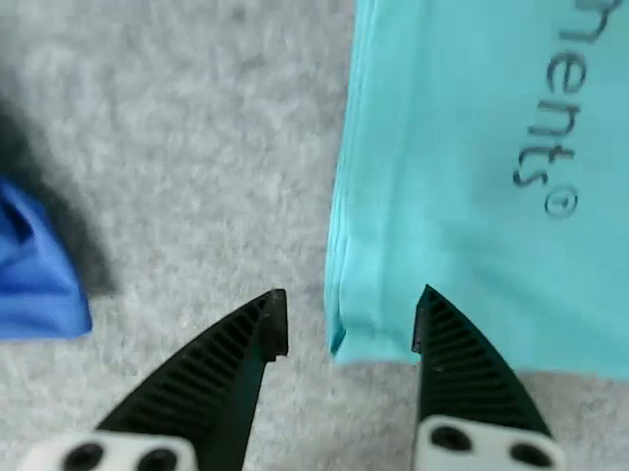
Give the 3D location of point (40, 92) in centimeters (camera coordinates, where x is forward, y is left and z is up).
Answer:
(14.4, 8.4, 4.4)

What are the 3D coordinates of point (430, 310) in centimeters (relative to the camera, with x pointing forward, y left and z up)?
(11.5, -3.3, -2.1)

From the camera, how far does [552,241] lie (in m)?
0.165

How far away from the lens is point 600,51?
137mm

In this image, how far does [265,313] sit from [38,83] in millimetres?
104

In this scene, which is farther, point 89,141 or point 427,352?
point 89,141

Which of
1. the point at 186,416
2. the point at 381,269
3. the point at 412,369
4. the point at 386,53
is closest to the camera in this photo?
the point at 186,416

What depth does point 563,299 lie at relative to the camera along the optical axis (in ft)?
0.575

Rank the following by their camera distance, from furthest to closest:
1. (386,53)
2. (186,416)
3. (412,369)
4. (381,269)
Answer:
(412,369) → (381,269) → (386,53) → (186,416)

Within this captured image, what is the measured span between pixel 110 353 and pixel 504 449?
0.560ft

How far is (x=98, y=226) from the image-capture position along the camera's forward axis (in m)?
0.167

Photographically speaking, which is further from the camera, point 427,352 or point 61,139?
point 61,139

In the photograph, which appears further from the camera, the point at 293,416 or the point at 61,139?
the point at 293,416

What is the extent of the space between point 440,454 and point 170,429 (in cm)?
4.7

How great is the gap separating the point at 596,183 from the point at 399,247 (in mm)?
70

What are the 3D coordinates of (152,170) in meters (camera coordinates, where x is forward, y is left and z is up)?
(0.156, 0.052, 0.021)

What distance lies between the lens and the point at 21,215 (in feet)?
0.500

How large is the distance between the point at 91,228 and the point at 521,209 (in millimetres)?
156

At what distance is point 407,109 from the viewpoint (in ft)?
0.471

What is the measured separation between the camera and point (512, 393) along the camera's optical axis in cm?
8.6

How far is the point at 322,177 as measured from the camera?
0.515 ft

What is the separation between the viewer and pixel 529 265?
0.169 meters

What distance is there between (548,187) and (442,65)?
5.8cm
